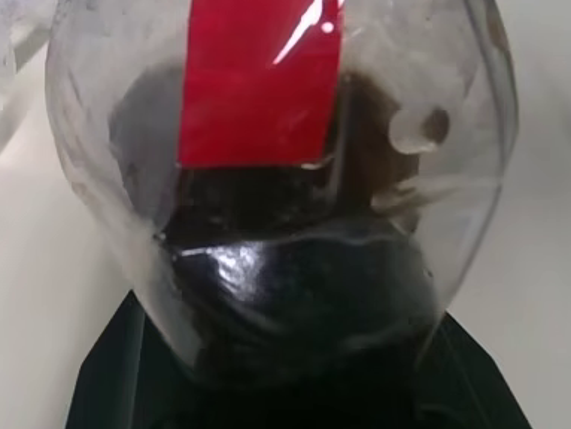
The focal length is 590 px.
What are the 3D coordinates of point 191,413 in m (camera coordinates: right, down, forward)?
(-0.010, 0.020, 0.061)

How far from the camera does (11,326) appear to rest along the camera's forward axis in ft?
0.54

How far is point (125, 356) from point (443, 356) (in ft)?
0.12

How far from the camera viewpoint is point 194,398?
62mm

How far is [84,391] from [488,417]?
42 mm

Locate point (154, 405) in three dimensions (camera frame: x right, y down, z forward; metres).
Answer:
(-0.013, 0.019, 0.059)

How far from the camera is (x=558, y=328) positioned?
0.18 metres

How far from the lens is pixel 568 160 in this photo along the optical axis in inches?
9.42

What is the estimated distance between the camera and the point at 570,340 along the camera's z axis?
17.6 centimetres

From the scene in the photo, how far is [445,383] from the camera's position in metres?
0.07

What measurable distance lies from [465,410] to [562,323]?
0.426 feet

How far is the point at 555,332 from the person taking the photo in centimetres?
17.7

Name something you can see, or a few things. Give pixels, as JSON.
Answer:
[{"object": "bottle", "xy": [276, 121]}]

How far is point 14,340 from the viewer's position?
161mm
